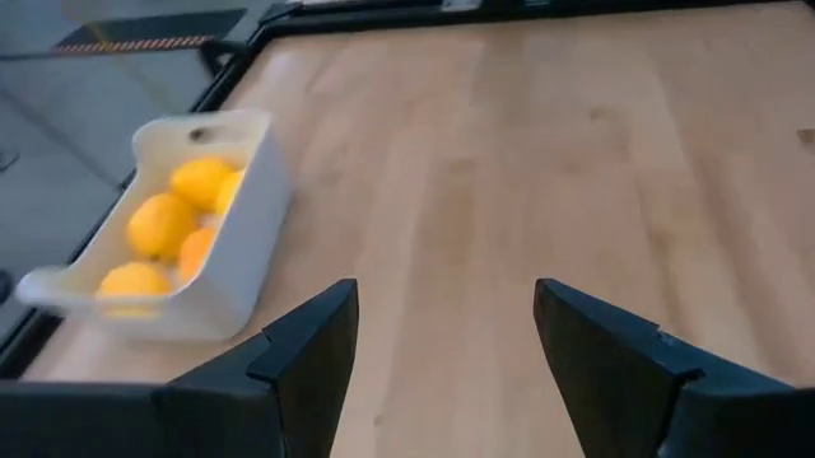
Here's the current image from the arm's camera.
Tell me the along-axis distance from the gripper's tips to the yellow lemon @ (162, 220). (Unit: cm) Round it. It's 24 cm.
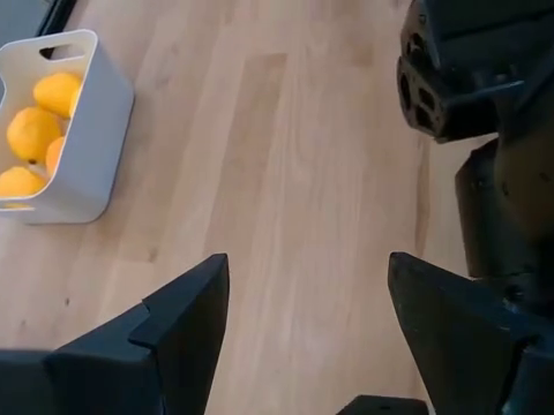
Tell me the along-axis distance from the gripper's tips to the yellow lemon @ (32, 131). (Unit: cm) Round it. It's 32 cm.
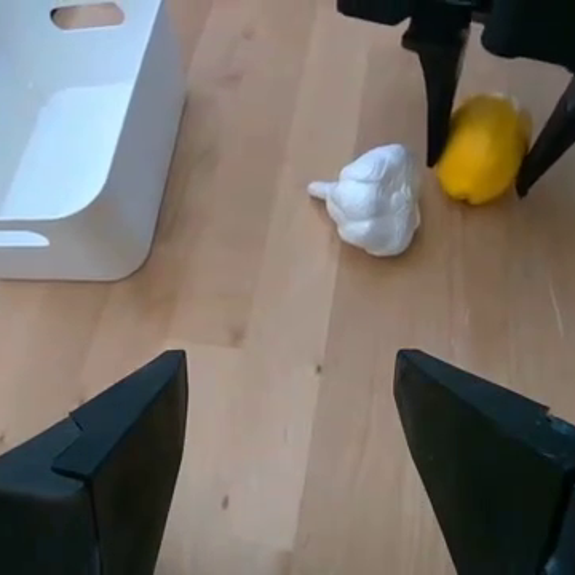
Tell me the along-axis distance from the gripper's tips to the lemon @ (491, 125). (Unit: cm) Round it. It's 20 cm.
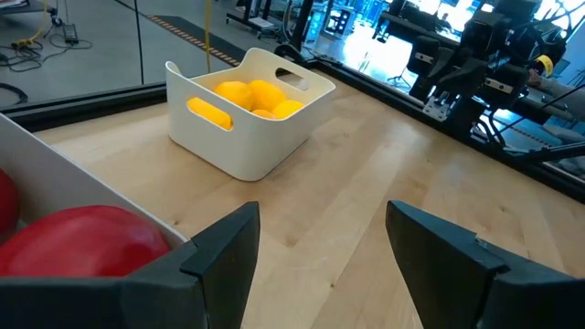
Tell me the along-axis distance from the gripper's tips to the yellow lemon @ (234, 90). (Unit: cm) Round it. It's 29 cm.
